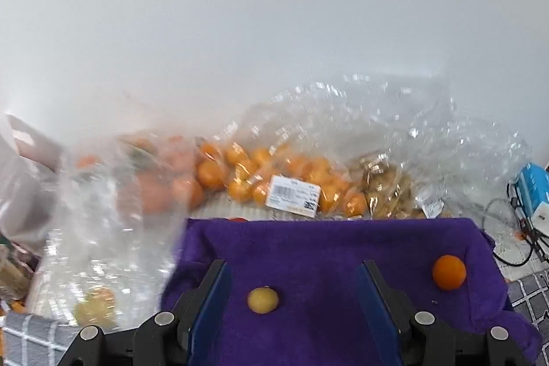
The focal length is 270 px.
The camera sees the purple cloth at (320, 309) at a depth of 234 millimetres.
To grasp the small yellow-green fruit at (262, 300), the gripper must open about 30 millimetres.
